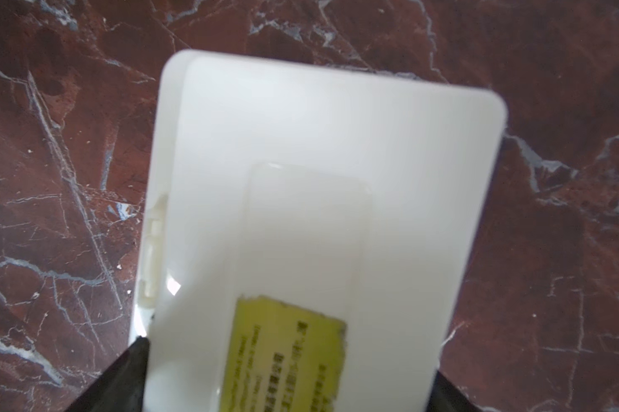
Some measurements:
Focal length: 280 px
Compute the depth of the yellow-green label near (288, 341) in camera coordinates. I need it in m. Return JSON.
Answer:
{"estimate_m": 0.070}
